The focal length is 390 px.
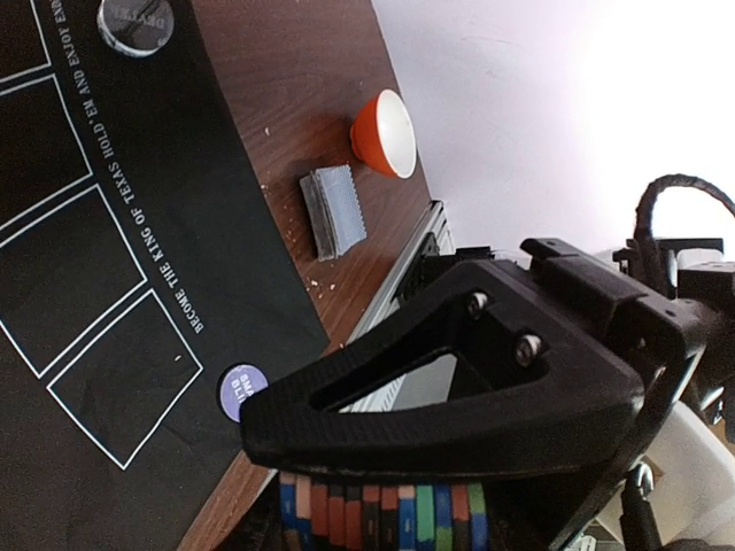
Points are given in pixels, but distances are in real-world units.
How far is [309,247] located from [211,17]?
0.245 meters

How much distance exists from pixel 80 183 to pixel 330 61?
35.7 centimetres

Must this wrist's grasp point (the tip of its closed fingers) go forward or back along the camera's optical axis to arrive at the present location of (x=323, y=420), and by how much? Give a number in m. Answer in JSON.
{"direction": "back", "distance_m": 0.023}

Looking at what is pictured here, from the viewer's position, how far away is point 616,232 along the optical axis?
682 mm

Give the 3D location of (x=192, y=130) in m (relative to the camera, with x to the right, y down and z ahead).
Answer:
(-0.139, -0.118, 0.250)

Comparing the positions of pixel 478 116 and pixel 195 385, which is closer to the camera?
pixel 195 385

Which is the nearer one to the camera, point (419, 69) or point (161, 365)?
point (161, 365)

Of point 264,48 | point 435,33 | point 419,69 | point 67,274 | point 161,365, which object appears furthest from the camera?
point 419,69

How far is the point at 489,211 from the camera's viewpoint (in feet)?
2.488

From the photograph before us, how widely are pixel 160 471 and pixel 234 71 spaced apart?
12.74 inches

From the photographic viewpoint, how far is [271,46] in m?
0.330

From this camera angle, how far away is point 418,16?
1.918ft

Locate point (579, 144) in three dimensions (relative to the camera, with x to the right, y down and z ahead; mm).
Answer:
(371, -265, 617)

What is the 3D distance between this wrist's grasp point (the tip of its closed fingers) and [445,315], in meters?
0.049

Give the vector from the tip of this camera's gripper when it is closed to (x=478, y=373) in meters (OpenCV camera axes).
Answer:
(0.027, -0.028, 0.011)

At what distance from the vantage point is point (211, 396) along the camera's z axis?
26.3cm

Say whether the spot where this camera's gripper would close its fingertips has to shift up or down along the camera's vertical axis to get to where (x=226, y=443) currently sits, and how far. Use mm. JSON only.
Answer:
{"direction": "down", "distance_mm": 70}

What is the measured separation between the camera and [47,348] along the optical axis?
156 millimetres

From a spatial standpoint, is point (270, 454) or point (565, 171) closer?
point (270, 454)

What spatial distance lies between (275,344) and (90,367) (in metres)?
0.162

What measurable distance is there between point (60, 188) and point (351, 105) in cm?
39.3

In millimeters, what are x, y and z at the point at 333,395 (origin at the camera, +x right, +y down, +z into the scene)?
(-10, 24, 83)

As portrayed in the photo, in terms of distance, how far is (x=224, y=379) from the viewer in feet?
0.895

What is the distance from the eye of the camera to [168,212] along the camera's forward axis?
0.235 meters

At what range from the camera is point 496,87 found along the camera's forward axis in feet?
2.021

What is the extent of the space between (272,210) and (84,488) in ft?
0.891

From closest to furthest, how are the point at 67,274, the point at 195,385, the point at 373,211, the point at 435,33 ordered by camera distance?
the point at 67,274 → the point at 195,385 → the point at 373,211 → the point at 435,33
